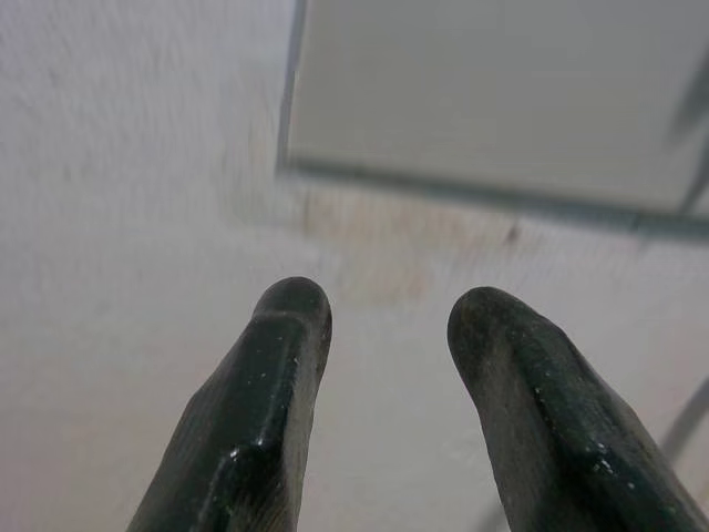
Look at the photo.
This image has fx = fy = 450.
the spot at pixel 461,284 distance from lens (centimetres) = 18.8
the spot at pixel 536,167 to the spot at pixel 417,329 dist (centimetres) = 8.1
estimated depth of the spot at pixel 105,153 (centimetres) = 14.8
farther from lens, the spot at pixel 660,39 or the spot at pixel 65,478 = spot at pixel 65,478
distance camera to the spot at pixel 224,302 (centimetres) = 17.7
estimated depth of the spot at pixel 417,329 (centimetres) = 19.5
spatial distance the spot at pixel 65,478 to the spot at pixel 224,302 (centimetres) = 11.8
the spot at pixel 536,167 depth (from camera) (centimetres) = 17.0
